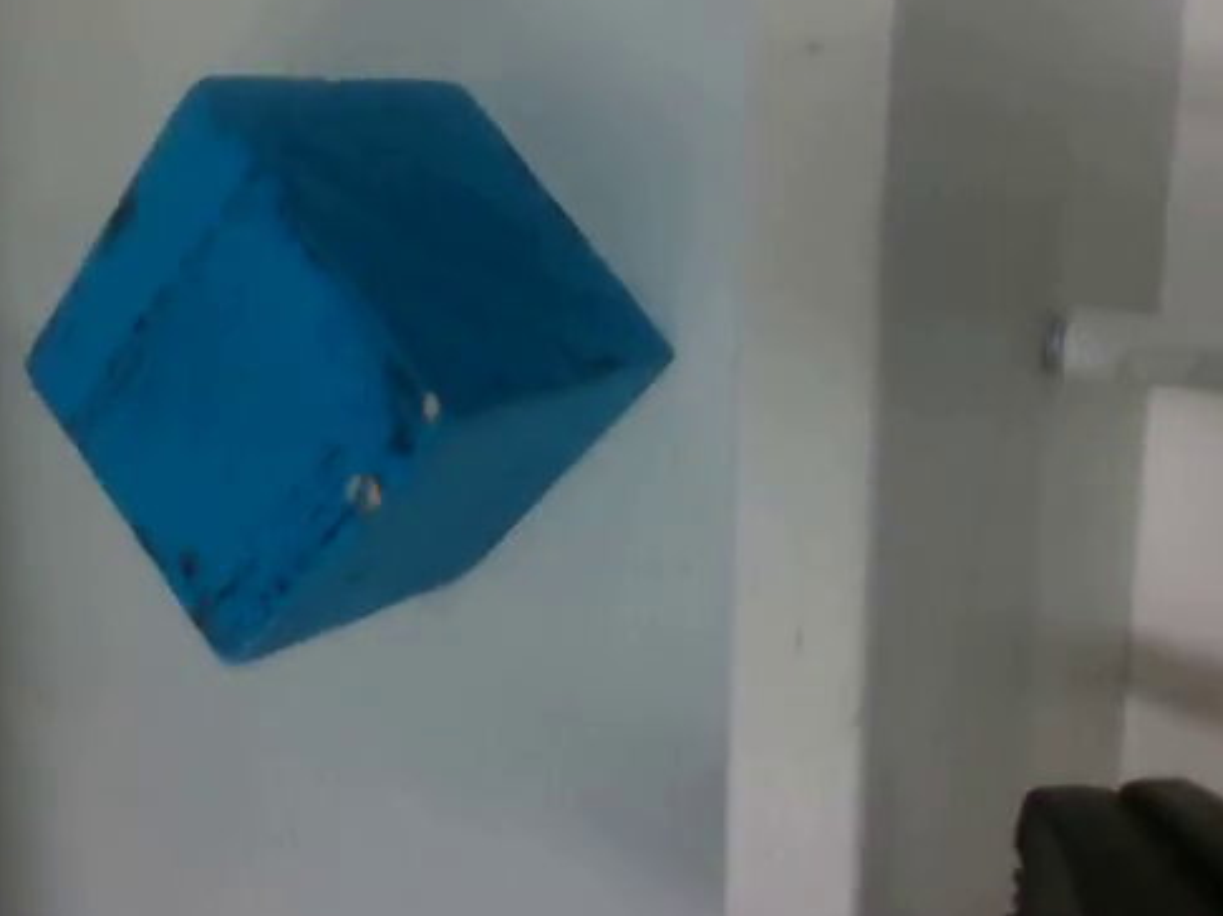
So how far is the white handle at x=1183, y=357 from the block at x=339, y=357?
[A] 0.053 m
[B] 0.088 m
[B] 0.088 m
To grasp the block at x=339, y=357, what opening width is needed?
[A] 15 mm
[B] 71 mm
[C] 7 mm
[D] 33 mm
[B] 71 mm
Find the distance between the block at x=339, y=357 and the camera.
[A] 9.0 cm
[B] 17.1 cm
[B] 17.1 cm
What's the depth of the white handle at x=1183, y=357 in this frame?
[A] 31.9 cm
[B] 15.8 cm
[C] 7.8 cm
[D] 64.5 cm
[B] 15.8 cm
